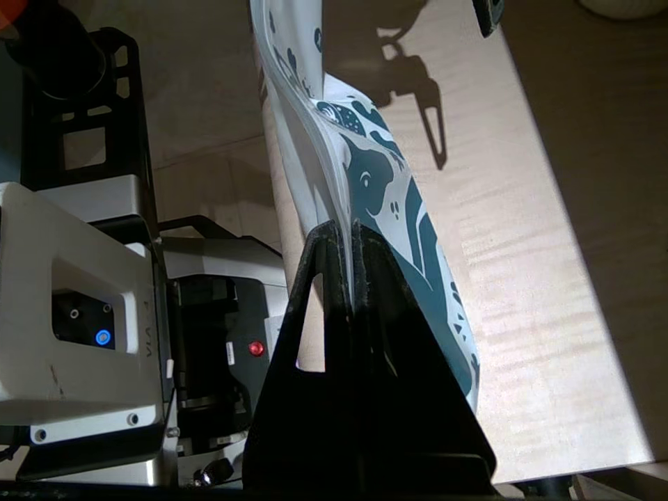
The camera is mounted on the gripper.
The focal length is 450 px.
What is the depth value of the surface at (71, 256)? 32.9 centimeters.
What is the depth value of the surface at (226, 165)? 121.9 centimeters.
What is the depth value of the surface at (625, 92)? 35.2 centimeters.
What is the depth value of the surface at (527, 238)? 32.4 centimeters.
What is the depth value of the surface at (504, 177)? 33.8 centimeters.
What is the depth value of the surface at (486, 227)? 32.8 centimeters.
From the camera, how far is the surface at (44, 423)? 41.8 centimeters.
